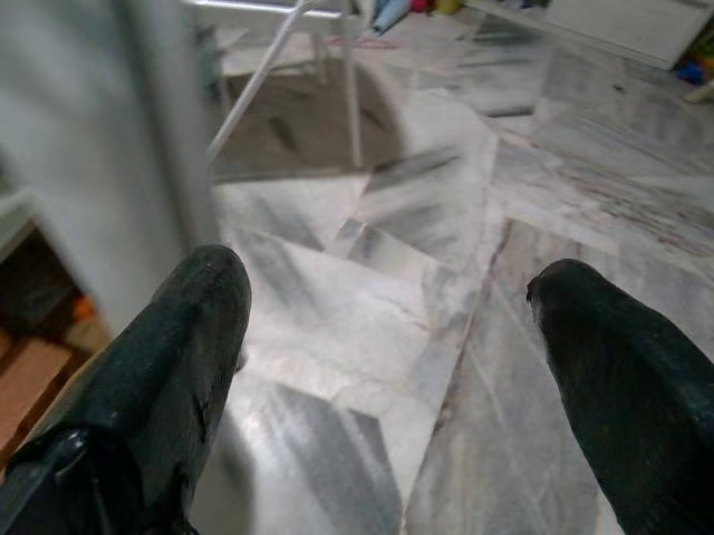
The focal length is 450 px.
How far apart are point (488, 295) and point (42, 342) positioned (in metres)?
0.85

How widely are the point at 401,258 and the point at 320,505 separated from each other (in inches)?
20.91

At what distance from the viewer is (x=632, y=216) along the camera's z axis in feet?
4.13

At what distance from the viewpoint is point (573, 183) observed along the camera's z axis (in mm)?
1307

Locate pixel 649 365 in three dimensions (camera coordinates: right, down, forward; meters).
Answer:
(0.042, 0.015, 0.065)

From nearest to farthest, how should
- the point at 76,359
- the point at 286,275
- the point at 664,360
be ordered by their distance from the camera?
1. the point at 664,360
2. the point at 76,359
3. the point at 286,275

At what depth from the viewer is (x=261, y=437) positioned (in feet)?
2.50

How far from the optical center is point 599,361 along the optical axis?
0.249 ft

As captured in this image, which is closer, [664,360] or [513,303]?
[664,360]

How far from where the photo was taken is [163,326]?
6.7cm

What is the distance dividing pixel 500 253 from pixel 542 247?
12.2 cm

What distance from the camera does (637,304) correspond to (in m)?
0.08

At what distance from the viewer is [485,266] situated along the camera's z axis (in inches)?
41.61

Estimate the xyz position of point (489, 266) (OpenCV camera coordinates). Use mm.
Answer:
(306, 10, 1059)

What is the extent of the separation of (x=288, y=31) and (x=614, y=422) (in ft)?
2.98

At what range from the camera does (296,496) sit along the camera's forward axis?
28.23 inches

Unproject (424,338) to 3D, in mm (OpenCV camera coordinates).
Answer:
(135, 153, 919)

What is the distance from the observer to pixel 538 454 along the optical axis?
0.81 metres

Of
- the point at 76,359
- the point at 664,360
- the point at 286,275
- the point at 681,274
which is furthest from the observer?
the point at 681,274

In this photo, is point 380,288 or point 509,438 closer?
point 509,438

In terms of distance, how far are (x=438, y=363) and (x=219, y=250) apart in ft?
2.75

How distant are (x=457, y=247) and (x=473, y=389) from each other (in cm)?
35.0

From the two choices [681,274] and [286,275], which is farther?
[681,274]
